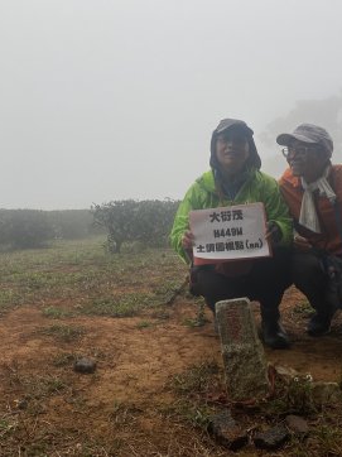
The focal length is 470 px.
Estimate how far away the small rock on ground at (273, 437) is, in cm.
226.0
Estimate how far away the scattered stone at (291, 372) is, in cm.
285.7
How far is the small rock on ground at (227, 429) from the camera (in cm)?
233.8
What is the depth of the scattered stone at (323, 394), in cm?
260.2
